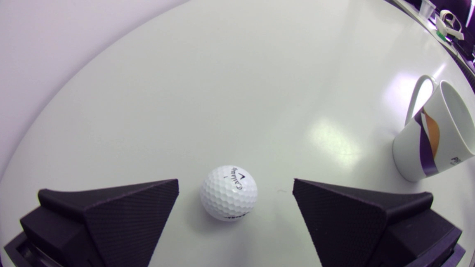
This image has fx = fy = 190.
The white golf ball — how wide is it in reality (cm)?
4.0 centimetres
From this vantage point, how far off is the white golf ball (cm)?
12.1 centimetres
